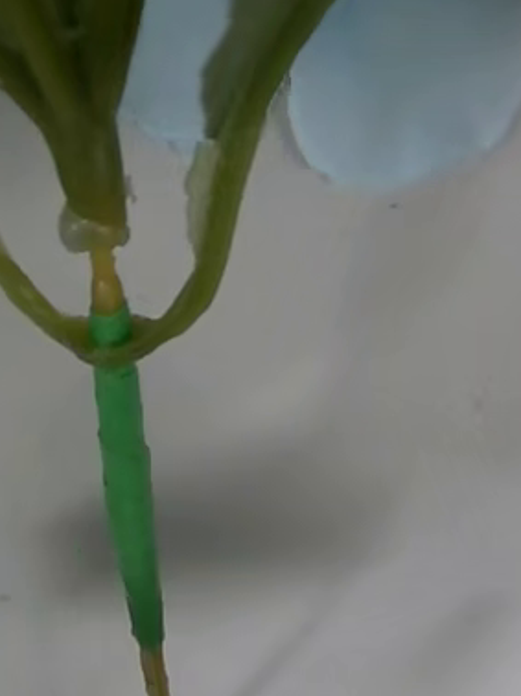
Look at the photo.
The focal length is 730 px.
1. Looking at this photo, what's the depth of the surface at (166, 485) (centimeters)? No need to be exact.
The camera sees the surface at (166, 485) at a depth of 12 cm.
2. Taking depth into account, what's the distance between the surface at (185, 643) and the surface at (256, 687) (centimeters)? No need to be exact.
In the real scene, the surface at (185, 643) and the surface at (256, 687) are separated by 2 cm, point to point.
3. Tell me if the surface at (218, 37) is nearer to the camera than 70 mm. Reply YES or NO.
NO.
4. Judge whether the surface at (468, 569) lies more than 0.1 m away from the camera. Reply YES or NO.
YES.
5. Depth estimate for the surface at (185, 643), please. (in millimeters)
Seen from the camera, the surface at (185, 643) lies at a depth of 144 mm.
